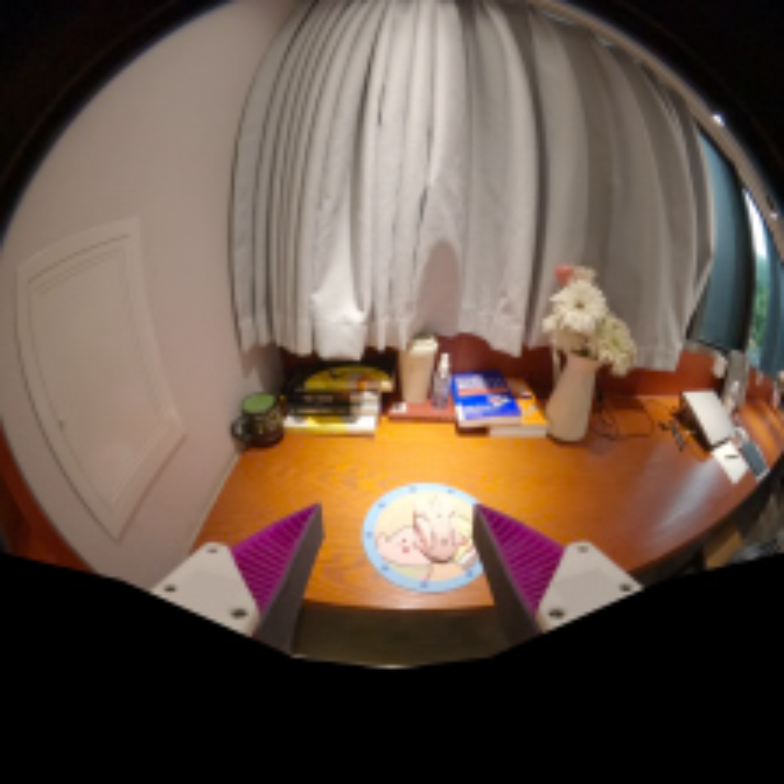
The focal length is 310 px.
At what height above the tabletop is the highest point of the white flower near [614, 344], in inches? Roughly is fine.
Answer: Its top is 12 inches up.
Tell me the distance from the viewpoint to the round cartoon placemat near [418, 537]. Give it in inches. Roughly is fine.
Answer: I'd say 18 inches.
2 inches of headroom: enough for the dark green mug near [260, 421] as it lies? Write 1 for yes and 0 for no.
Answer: 0
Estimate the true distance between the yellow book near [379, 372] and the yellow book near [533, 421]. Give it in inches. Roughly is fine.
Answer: About 15 inches, straight-line.
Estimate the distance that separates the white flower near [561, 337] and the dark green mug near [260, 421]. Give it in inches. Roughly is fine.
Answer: Close to 25 inches.
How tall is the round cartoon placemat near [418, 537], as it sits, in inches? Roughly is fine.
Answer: I'd say 2 inches.
